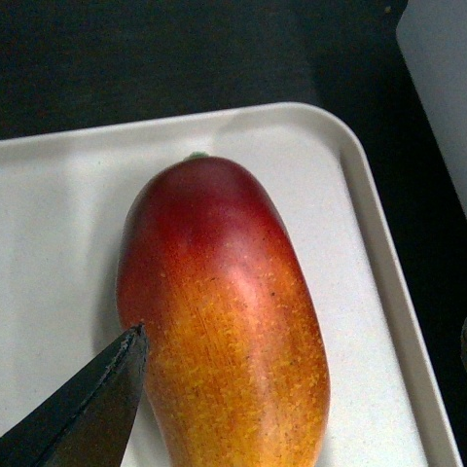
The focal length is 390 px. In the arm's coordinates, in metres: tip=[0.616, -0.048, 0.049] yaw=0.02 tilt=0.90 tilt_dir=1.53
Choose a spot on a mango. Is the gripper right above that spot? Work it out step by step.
Mango: pixel (225, 322)
Spot straight below the gripper: (297, 335)
Gap right in the picture ≈ -0.021 m
Gap up in the picture ≈ 0.003 m
Picture right, in the arm's axes = (cos(yaw), sin(yaw)) = (cos(0.02), sin(0.02)) = (1.000, 0.020)
Picture up, in the arm's axes = (-sin(yaw), cos(yaw)) = (-0.020, 1.000)
Move = gap right × picture right + gap up × picture up = -0.021 × (1.000, 0.020) + 0.003 × (-0.020, 1.000) = (-0.021, 0.003) m
Goal = tip + move = (0.616, -0.048) + (-0.021, 0.003) = (0.595, -0.045) m
Length of the move = √((-0.021)² + 0.003²) = 0.021 m
Lined up (within 0.02 m)? 0.021 ≥ 0.02, so no
